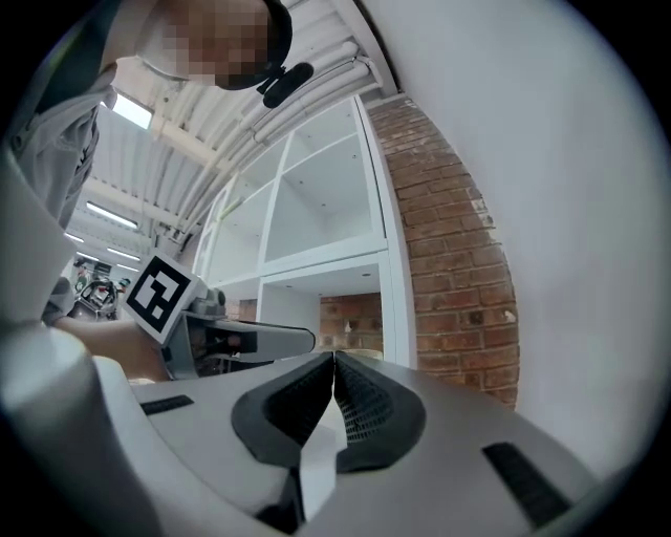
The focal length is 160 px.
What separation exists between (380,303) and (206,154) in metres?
2.22

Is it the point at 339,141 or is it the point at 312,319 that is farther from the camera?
the point at 312,319

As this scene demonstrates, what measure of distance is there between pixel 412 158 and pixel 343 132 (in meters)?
0.32

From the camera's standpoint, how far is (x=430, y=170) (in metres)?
0.52

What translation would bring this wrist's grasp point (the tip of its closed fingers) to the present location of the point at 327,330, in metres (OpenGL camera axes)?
(-0.025, -0.173, -0.454)

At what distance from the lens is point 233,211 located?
1.867 ft

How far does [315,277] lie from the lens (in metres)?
0.27

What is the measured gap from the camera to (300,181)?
1.488ft

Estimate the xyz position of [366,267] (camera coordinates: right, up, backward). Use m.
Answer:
(0.043, 0.002, -0.225)

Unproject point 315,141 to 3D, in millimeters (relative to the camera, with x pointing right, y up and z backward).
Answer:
(-91, 550, -566)

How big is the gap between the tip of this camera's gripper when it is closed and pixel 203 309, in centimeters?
11.4

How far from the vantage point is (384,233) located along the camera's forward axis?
21.4 cm

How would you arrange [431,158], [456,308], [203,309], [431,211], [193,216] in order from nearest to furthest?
[203,309] < [456,308] < [431,211] < [431,158] < [193,216]

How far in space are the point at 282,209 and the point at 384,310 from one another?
0.38m

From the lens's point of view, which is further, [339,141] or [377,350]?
[377,350]

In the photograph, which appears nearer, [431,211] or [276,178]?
[276,178]

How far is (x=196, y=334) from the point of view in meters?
0.10

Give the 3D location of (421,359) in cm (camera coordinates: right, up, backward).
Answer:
(24.4, -25.6, -38.4)

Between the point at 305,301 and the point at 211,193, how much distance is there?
2012 mm

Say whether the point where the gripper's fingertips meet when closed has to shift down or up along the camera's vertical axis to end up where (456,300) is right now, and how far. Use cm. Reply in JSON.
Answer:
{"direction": "down", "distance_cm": 3.5}

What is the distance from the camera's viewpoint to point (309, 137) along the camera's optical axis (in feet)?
1.81

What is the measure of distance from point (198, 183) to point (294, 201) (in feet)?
5.91

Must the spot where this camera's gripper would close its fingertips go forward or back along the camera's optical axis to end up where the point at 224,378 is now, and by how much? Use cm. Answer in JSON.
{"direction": "back", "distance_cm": 4.9}

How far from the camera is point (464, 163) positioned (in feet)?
1.45

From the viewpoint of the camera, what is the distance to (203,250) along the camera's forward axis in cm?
66.1

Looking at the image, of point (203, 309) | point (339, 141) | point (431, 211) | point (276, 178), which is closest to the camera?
point (203, 309)

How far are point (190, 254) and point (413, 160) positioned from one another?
3316 mm
